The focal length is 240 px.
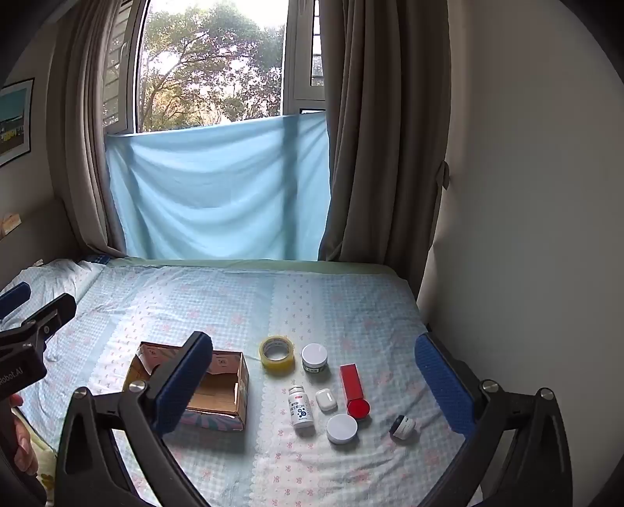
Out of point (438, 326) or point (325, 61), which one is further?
point (438, 326)

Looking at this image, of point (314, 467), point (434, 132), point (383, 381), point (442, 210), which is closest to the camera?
point (314, 467)

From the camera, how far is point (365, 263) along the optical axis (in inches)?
40.55

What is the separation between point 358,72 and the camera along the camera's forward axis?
1.975 ft

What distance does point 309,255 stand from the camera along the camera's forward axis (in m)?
1.27

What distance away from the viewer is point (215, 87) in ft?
2.81

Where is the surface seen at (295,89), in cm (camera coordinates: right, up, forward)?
(-7.5, 78.1, 84.9)

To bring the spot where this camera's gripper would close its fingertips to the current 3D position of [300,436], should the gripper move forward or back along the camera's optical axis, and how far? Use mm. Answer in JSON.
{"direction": "forward", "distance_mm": 315}

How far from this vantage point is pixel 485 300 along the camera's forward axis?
59.0cm

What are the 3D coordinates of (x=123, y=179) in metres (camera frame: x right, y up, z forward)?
(-1.094, 0.495, 0.994)

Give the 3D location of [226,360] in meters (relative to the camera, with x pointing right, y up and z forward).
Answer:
(-0.215, -0.240, 0.543)

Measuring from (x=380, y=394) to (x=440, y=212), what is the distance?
2.436 ft

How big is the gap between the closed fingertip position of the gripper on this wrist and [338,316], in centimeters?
65.5

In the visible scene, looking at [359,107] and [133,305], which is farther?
[133,305]

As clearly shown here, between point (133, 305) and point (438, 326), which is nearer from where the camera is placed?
point (133, 305)

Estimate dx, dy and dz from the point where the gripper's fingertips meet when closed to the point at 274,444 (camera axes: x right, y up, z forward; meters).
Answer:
(-0.086, -0.366, 0.293)

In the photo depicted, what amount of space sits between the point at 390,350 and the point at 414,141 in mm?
718

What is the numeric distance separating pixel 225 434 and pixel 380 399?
15.29 inches

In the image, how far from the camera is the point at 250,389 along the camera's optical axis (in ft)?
1.78

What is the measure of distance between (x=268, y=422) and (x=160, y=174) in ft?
4.00

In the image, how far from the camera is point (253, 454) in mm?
395

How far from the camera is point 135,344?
0.60 m

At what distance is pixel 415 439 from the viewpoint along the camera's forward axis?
16.11 inches

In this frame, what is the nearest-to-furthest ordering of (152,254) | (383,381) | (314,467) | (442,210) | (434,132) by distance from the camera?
(314,467)
(383,381)
(434,132)
(442,210)
(152,254)

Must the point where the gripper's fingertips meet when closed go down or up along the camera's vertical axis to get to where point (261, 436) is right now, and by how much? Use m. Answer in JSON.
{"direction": "down", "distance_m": 0.355}

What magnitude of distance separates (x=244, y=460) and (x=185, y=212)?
3.772 ft

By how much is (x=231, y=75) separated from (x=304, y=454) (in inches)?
56.63
